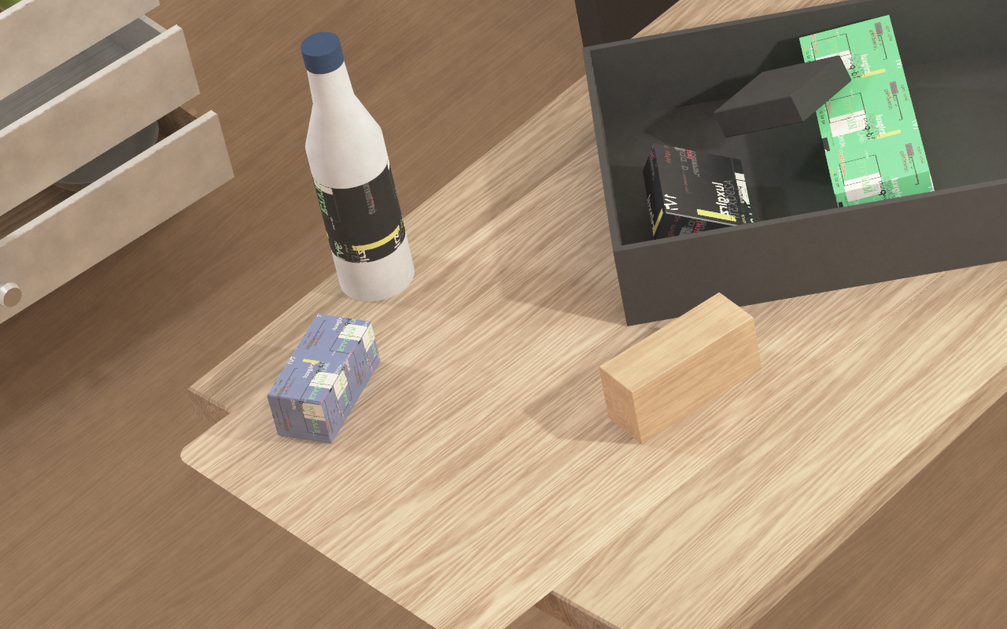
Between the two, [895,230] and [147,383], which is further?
[147,383]

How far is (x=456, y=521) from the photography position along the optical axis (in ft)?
8.992

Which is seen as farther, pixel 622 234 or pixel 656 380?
pixel 622 234

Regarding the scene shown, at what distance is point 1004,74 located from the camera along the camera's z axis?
9.918ft

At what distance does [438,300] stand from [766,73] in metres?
0.319

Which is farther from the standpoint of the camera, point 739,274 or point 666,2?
point 666,2

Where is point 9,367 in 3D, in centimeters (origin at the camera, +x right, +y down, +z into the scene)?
(-56.8, 6.1, 432.7)

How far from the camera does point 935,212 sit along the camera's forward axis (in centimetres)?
282.2

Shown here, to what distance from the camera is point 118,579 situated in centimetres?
403.1

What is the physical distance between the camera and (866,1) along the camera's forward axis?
9.862ft

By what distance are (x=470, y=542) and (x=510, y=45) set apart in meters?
1.975

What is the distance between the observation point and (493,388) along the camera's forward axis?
284.4cm

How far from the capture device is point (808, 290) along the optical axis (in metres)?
2.862

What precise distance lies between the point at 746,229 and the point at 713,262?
0.038 meters

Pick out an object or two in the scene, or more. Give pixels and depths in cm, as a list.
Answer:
- bottle (353, 180): 286.5 cm

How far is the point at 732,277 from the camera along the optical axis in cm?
284.9

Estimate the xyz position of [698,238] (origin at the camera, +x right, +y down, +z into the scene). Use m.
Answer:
(0.146, -0.057, 2.821)

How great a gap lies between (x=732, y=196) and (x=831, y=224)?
0.118 metres
